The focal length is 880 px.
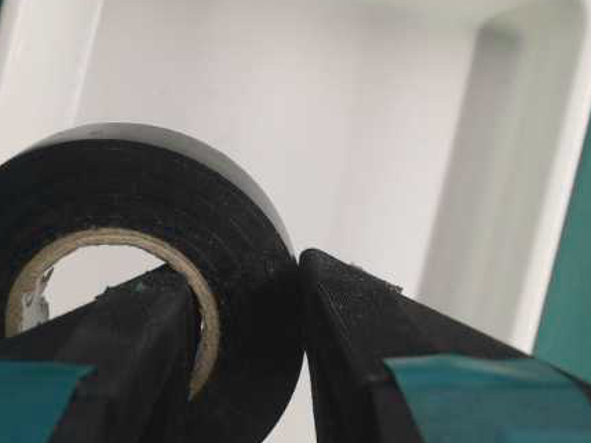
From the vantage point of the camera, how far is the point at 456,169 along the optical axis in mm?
370

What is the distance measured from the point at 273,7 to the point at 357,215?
0.312 feet

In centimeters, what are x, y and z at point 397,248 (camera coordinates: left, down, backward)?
(-4.2, 1.1, -36.9)

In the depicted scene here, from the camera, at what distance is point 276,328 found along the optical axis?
0.504 feet

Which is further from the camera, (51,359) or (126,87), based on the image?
(126,87)

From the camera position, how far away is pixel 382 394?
97 millimetres

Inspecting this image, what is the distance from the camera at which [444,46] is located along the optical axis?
0.373 m

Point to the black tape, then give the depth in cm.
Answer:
(250, 290), 15.1 cm

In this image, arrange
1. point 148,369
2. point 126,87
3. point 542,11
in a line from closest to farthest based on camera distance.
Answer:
point 148,369, point 542,11, point 126,87

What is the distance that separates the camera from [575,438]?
0.291 ft

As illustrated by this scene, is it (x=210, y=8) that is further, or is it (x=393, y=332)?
(x=210, y=8)

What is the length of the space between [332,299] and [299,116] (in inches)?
9.57

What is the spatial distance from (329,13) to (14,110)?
137 mm

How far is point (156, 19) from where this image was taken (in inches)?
14.76

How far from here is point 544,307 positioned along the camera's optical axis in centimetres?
36.9

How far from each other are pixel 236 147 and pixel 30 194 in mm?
233

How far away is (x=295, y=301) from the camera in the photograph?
153mm

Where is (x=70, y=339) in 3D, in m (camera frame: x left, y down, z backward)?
(0.029, 0.015, -0.111)

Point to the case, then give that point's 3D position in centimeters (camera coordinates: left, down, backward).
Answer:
(526,139), at (-9.0, -3.2, -35.0)
